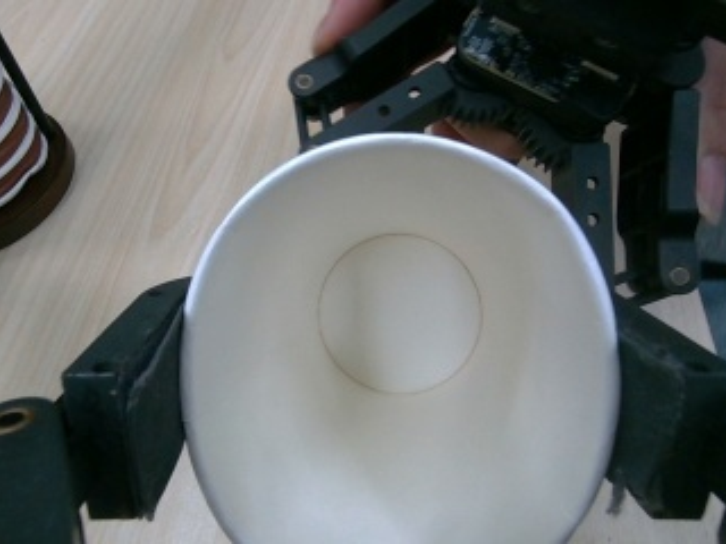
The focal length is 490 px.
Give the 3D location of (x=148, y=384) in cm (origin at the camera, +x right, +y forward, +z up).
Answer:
(-3.0, 6.8, -1.6)

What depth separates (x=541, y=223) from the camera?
8.0 cm

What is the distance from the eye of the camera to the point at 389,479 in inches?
3.70

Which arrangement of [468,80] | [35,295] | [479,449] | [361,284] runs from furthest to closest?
[35,295] → [468,80] → [361,284] → [479,449]

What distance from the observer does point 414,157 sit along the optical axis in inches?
3.15

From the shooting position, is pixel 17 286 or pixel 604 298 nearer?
pixel 604 298

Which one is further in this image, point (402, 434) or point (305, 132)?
point (305, 132)

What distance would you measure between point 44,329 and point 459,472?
0.20 m

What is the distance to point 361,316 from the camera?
11.8 centimetres

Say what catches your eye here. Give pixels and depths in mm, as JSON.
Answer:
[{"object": "cup", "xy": [398, 307], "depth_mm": 116}]

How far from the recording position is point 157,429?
0.234 feet

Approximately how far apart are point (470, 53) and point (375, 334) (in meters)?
0.08

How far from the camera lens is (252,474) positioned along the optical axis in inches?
3.33

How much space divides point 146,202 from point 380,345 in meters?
0.19

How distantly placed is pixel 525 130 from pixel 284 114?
0.18 m

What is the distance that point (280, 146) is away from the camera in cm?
27.5

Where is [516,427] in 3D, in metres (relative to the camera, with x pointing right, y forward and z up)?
(0.027, 0.090, -0.028)

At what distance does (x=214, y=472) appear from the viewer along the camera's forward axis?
7.9cm
